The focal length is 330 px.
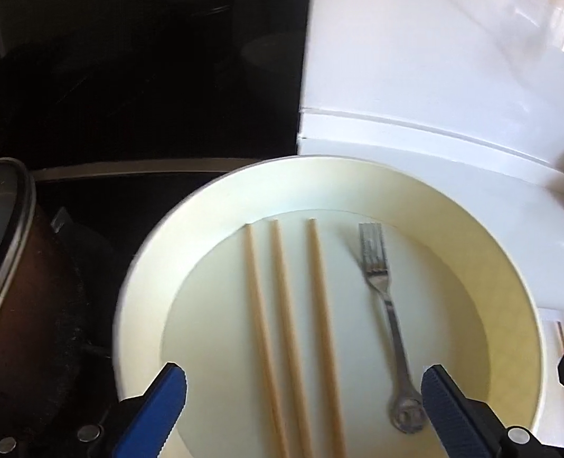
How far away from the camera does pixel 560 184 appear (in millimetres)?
403

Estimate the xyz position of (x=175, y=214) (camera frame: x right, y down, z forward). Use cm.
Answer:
(-7.5, -1.2, 22.2)

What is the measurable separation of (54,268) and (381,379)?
0.739 ft

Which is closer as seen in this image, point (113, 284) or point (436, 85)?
point (113, 284)

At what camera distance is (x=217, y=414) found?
183 mm

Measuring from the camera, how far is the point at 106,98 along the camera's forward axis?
1.021 ft

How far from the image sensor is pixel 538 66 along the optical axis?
290 mm

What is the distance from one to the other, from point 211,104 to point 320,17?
0.158m

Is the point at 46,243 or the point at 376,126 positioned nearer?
the point at 46,243

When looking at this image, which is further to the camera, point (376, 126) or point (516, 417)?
point (376, 126)

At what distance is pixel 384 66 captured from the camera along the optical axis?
347 mm

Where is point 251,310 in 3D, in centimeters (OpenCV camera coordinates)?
(-2.3, 6.0, 23.4)

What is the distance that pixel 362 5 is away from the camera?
29.3 centimetres

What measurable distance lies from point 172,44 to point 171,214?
182 millimetres

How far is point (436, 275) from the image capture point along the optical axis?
0.852ft

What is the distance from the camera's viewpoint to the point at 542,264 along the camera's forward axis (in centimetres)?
30.2

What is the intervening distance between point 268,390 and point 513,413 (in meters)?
0.173

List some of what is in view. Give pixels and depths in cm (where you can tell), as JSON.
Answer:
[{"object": "metal fork", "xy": [389, 307], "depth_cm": 23.6}, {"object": "wide white bowl", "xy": [410, 175]}]
